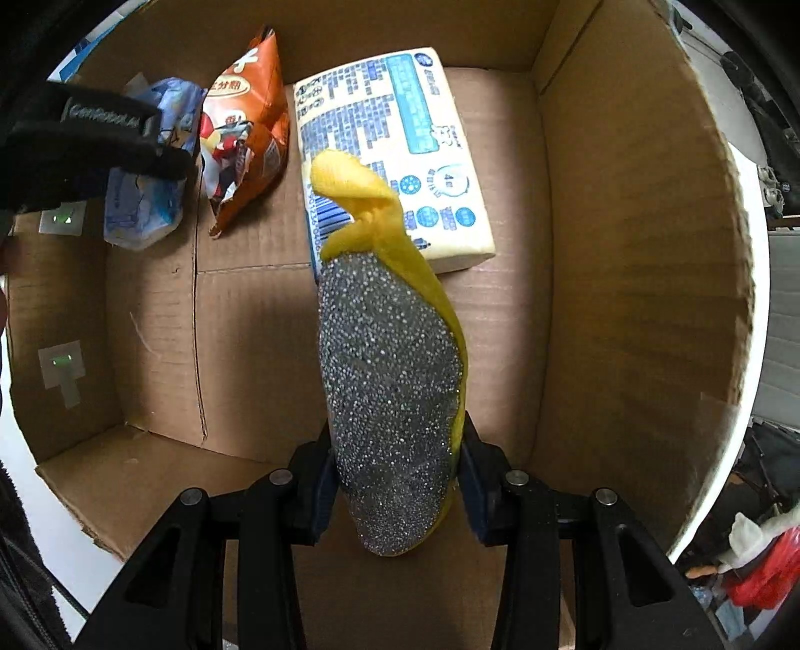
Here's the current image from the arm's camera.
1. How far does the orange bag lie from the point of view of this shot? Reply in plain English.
Judging by eye, the orange bag is 9.6 centimeters from the camera.
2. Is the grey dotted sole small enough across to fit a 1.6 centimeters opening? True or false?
False
